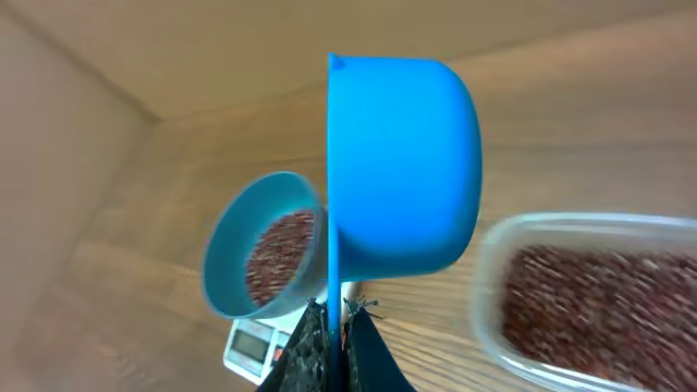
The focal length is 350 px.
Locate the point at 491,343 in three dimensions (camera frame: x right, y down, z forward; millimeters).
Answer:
(100, 103, 241)

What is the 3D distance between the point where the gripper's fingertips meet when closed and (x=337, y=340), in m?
0.02

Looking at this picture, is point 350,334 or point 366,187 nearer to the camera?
point 350,334

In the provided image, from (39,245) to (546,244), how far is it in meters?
1.09

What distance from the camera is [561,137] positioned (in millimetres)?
364

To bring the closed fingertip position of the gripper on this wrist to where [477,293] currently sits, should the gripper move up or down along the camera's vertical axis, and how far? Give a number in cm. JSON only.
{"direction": "down", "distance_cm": 3.9}

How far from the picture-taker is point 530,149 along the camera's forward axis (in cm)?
37.6

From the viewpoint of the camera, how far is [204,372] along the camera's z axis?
0.46 meters

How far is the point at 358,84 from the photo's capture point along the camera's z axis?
107mm

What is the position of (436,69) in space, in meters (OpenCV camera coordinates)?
(0.030, -0.041, 0.116)

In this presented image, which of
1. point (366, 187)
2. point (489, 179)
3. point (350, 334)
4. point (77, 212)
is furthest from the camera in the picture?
point (77, 212)

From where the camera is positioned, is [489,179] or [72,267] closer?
[489,179]

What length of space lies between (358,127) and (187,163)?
788mm

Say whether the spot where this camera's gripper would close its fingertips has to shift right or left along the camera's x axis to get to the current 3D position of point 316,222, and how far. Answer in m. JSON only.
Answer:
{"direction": "left", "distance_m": 0.028}

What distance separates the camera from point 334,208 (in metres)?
0.10

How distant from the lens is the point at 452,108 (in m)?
0.11

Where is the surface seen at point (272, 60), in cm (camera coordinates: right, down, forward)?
(-13.3, -24.4, 64.3)

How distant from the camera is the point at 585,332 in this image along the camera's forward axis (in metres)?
0.25

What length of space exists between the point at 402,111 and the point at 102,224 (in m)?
1.01

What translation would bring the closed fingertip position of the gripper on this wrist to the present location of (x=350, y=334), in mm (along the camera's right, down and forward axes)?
(1, -5, -21)

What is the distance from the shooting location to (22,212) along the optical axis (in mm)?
829

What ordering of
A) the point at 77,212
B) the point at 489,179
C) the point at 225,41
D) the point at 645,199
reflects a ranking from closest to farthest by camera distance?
the point at 645,199
the point at 489,179
the point at 225,41
the point at 77,212

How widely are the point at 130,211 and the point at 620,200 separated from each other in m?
0.92

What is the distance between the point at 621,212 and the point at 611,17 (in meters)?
0.24

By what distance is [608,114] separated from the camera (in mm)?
351

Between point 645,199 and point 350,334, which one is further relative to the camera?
point 645,199

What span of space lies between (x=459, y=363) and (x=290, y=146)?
0.43 m
